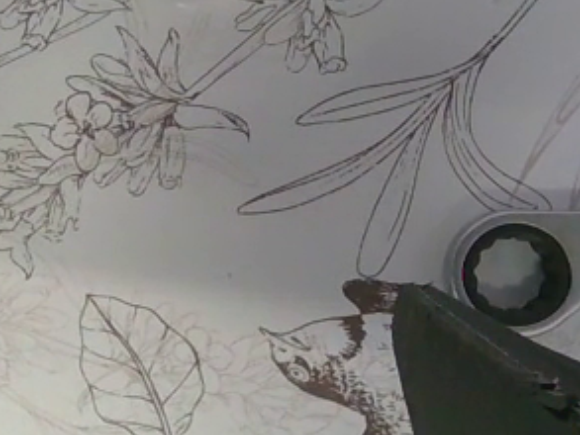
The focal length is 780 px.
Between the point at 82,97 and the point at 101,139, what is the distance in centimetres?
1.4

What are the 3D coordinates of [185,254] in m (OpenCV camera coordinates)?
(-0.030, 0.010, 0.216)

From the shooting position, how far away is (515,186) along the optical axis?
0.215 meters

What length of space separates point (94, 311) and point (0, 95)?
0.225 ft

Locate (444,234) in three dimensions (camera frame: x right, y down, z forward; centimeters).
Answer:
(4.1, 0.4, 21.6)

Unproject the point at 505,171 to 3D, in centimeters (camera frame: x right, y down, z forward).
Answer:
(5.6, -1.2, 21.6)

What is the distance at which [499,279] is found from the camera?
21.3 centimetres

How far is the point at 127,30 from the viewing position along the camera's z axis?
0.714 feet

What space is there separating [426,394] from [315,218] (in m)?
0.085

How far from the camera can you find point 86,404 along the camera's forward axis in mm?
216

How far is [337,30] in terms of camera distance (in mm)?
217

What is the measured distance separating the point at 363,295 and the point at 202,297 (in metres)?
0.044

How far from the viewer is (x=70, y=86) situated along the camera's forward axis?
8.57 inches

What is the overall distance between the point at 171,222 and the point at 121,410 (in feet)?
0.180

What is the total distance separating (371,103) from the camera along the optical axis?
0.216 metres

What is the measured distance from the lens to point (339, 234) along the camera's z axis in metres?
0.216

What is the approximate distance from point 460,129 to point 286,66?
0.163ft

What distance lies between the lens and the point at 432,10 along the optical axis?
0.217m
